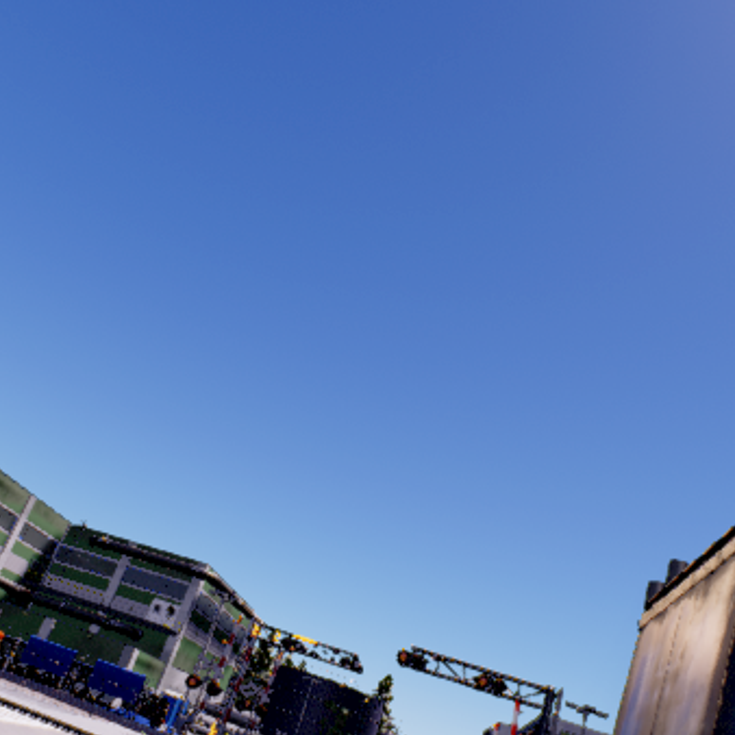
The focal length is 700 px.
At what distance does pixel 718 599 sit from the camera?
4185 mm

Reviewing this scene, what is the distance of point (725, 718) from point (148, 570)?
69275 mm

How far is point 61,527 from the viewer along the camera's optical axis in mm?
67738

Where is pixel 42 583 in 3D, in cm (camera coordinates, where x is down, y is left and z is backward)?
(2233, 3322, -6555)

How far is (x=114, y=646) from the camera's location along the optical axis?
2127 inches

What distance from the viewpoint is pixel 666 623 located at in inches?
203

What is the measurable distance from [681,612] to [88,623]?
69.5 meters

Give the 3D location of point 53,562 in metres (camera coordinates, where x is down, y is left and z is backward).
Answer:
(20.40, 32.53, -66.76)

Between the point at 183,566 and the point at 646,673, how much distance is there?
212 ft

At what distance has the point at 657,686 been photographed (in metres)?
4.76

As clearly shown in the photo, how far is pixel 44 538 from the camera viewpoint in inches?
2574

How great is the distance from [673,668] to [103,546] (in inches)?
2738

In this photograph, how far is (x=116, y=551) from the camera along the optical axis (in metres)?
65.6

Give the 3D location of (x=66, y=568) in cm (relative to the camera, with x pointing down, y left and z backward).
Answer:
(2093, 3097, -6634)

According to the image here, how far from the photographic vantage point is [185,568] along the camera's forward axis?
209 feet

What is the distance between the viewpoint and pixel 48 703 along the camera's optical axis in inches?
1376
